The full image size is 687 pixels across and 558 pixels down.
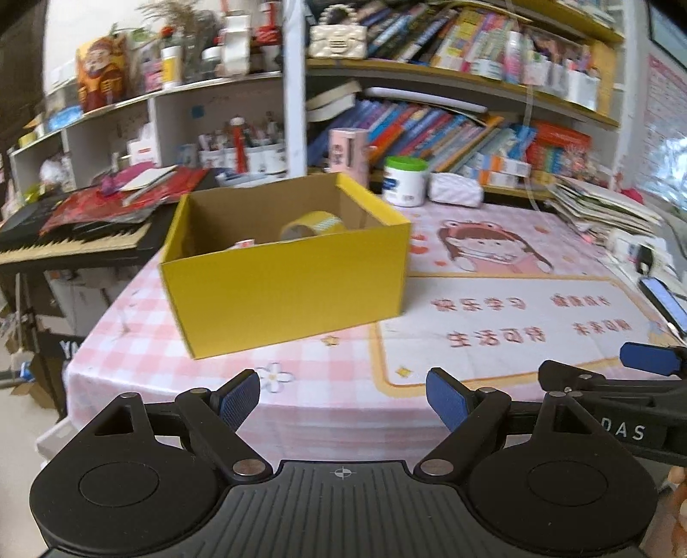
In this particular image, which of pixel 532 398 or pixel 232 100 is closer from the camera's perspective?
pixel 532 398

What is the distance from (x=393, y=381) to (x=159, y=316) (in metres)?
0.295

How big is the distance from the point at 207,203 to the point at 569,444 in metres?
0.467

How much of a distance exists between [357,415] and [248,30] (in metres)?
0.731

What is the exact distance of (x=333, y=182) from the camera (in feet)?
1.524

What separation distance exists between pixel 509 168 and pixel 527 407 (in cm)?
83.3

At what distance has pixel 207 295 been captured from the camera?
0.885 feet

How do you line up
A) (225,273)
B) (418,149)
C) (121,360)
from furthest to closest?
(418,149) > (121,360) > (225,273)

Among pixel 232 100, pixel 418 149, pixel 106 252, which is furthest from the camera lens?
pixel 232 100

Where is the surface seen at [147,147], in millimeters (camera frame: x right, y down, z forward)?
(-577, -437, 737)

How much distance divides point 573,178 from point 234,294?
37.62 inches

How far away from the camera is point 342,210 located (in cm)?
48.2

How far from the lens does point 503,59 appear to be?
23.05 inches

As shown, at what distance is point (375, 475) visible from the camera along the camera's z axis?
5.8 centimetres

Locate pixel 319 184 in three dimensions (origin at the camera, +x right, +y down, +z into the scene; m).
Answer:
(-0.037, -0.167, 0.459)

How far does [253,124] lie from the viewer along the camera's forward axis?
86.6 cm

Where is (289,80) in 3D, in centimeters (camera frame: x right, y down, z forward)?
(-12.2, -47.9, 58.7)

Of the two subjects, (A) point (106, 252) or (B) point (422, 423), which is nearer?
(B) point (422, 423)

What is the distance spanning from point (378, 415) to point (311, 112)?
27.14 inches

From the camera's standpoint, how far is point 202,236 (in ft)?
1.426

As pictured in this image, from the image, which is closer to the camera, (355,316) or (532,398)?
(532,398)

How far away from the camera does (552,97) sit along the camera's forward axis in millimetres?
572

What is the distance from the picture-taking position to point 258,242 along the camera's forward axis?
47.6cm
